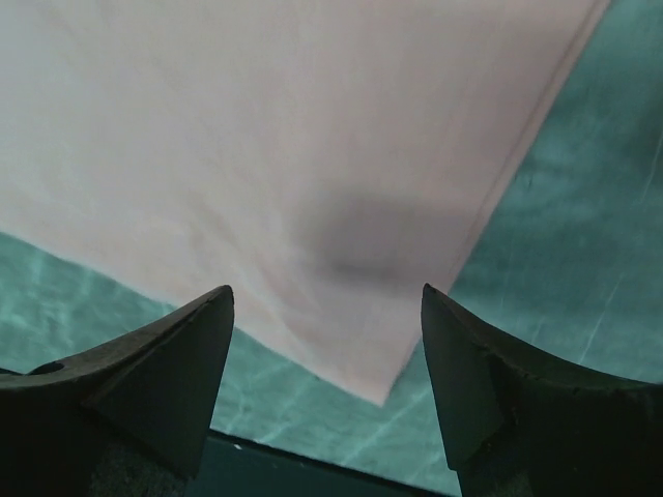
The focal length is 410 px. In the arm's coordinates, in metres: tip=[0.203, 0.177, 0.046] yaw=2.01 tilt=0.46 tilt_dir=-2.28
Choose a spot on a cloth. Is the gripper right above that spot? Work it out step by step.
Cloth: at (314, 155)
Spot straight below the gripper: (345, 251)
Error right in the picture ≈ -0.013 m
Error up in the picture ≈ 0.043 m
Picture right, in the arm's axes = (cos(yaw), sin(yaw)) = (cos(2.01), sin(2.01)) = (-0.425, 0.905)
Picture up, in the arm's axes = (-sin(yaw), cos(yaw)) = (-0.905, -0.425)
Move = error right × picture right + error up × picture up = -0.013 × (-0.425, 0.905) + 0.043 × (-0.905, -0.425) = (-0.033, -0.030) m
Goal = tip + move = (0.203, 0.177) + (-0.033, -0.030) = (0.170, 0.147) m
Length of the move = √((-0.033)² + (-0.030)²) = 0.045 m
Lined up (within 0.02 m)? 0.045 ≥ 0.02, so no
